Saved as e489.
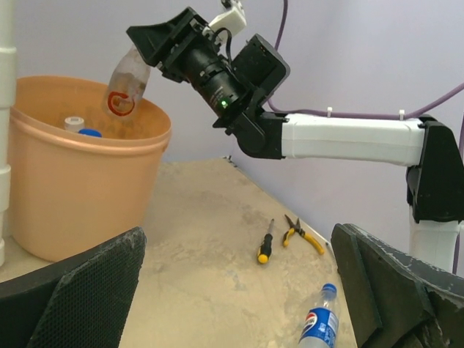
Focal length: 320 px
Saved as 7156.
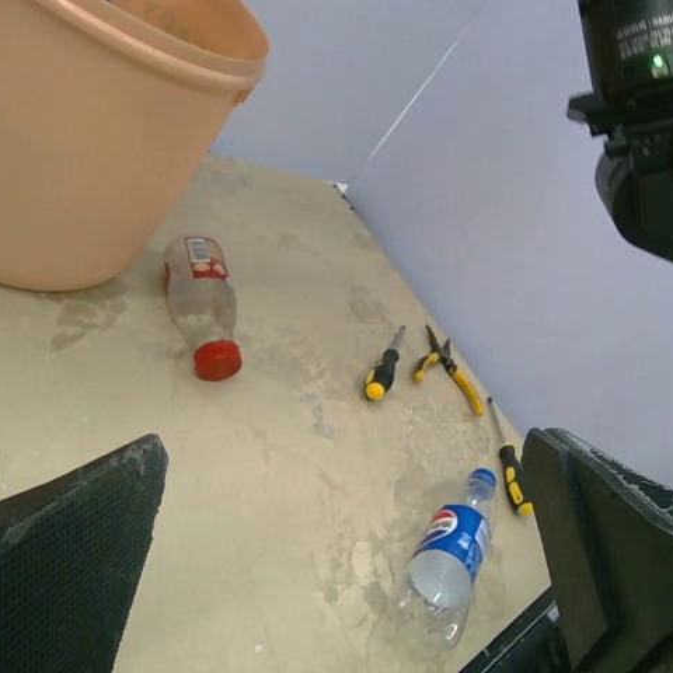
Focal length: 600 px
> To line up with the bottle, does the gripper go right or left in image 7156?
left
